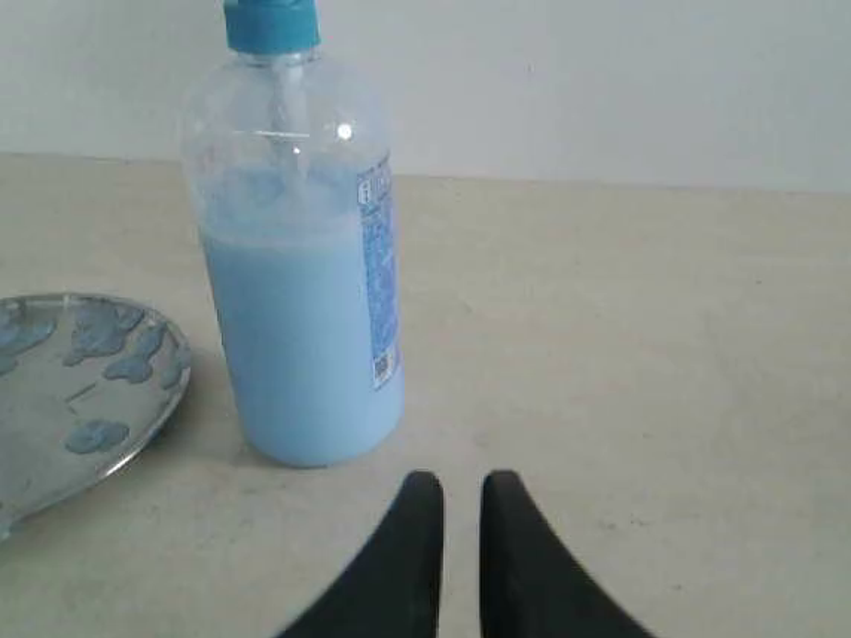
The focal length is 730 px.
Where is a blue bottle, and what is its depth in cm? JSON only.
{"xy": [301, 283], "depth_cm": 30.5}
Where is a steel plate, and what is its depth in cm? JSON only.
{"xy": [76, 391], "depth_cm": 40.7}
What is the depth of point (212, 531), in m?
0.332
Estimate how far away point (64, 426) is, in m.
0.386
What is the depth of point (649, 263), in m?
0.536
